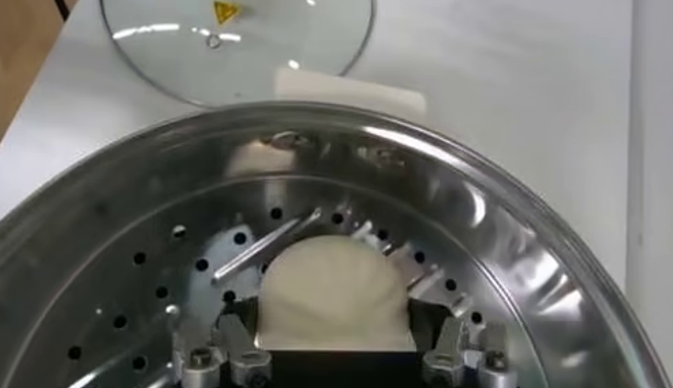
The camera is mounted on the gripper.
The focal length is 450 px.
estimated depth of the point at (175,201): 0.241 m
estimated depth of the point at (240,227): 0.248 m
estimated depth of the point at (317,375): 0.151 m
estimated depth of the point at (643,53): 0.540 m
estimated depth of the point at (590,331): 0.196 m
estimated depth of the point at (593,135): 0.496 m
